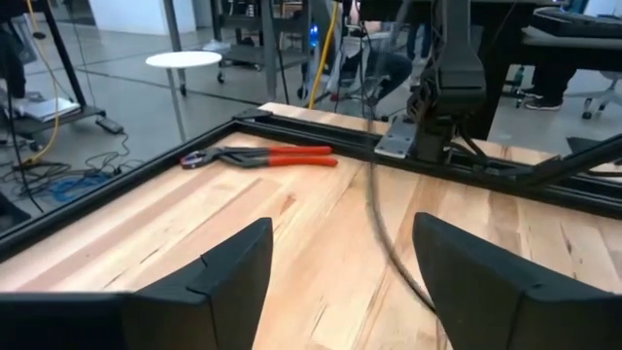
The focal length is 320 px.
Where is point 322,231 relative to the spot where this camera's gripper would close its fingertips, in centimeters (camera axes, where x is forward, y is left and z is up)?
(27.9, 0.0, -4.7)

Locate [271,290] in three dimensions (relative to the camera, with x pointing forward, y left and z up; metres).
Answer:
(0.312, 0.042, -0.111)

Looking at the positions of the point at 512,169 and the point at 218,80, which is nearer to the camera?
the point at 512,169

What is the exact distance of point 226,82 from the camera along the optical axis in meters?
3.611

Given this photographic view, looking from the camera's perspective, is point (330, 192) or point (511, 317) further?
point (330, 192)

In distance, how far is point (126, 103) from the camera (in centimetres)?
296.1

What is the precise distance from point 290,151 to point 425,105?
23.0 centimetres

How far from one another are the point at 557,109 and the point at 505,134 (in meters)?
1.014

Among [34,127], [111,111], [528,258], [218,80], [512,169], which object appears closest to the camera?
[528,258]

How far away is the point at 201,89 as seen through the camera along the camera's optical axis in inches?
131.58

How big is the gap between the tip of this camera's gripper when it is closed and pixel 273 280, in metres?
0.236

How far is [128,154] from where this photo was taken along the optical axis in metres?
2.130

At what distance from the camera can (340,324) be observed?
0.282 meters

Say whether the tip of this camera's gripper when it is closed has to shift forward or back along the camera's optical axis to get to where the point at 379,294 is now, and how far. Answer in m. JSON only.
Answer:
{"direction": "forward", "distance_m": 0.202}

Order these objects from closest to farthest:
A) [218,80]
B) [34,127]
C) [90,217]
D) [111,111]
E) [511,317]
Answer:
[511,317] → [90,217] → [34,127] → [111,111] → [218,80]

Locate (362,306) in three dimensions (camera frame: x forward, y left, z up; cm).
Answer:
(29.8, -4.6, -12.2)

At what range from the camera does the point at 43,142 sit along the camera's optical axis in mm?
2231

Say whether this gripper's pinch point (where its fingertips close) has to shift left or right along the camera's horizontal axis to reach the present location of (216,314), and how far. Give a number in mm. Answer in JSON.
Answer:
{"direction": "left", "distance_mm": 30}

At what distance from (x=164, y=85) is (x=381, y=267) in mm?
3685

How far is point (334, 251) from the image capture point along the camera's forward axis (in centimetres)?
36.1

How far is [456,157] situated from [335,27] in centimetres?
60.5

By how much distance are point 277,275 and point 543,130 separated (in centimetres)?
285.9

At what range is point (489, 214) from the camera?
0.424 meters

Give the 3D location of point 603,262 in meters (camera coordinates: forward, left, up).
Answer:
(0.354, -0.328, -0.095)

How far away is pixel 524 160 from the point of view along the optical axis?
54.9 cm

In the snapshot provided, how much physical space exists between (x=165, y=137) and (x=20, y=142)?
95.6 centimetres

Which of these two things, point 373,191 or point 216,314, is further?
point 373,191
